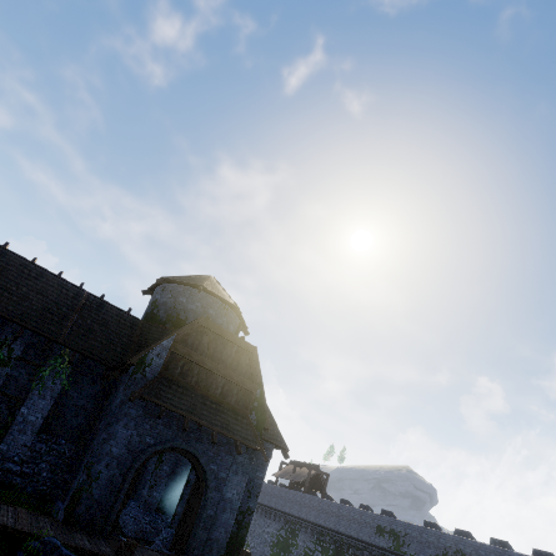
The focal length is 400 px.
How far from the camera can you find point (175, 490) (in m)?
22.0

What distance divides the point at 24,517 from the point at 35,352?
6870 mm

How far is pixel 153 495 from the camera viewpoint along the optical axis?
68.7ft

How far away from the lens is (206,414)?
1534 centimetres

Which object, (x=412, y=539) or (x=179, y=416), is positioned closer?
(x=179, y=416)

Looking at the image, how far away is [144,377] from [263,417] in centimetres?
569

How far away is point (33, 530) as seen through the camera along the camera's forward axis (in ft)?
32.0

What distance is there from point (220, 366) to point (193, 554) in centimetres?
723

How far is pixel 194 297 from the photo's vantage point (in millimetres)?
20975

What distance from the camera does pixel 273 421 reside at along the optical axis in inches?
834

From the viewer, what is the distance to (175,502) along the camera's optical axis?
21.8 metres

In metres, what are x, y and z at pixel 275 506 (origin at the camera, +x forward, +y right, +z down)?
(46.03, -0.40, 28.01)

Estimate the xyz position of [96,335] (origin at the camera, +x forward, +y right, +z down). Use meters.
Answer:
(17.24, -8.32, 2.69)

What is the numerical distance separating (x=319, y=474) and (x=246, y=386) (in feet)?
118

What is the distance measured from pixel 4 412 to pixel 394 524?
32839 millimetres

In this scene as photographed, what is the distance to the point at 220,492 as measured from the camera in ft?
49.9

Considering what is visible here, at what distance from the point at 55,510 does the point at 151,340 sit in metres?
8.11

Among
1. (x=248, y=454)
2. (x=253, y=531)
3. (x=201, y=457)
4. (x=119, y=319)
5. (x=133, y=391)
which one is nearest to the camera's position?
(x=133, y=391)

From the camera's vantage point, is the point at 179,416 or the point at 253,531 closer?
the point at 179,416

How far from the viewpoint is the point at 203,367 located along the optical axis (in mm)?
16443

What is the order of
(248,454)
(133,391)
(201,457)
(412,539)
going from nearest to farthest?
1. (133,391)
2. (201,457)
3. (248,454)
4. (412,539)

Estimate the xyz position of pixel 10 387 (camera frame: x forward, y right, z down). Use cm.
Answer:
(1452, -1075, 444)
